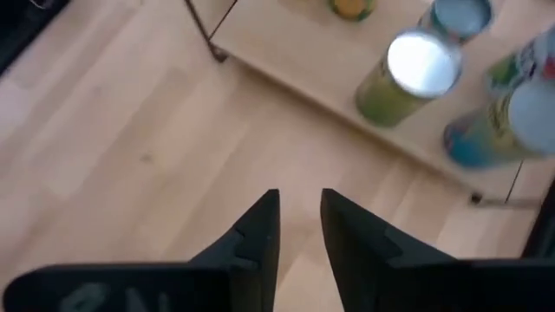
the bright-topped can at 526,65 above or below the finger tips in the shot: Above.
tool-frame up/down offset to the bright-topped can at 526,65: Up by 1.6 inches.
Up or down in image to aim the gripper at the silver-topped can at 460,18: Up.
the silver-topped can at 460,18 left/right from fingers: Right by 7.3 inches.
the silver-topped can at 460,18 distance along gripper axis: 9.6 inches.
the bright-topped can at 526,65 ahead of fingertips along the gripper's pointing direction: 8.2 inches.
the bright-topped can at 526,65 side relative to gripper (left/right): Right.
